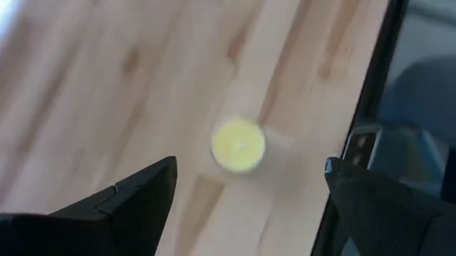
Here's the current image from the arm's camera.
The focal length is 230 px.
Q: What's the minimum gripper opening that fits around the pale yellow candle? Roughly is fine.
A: 0.05 meters
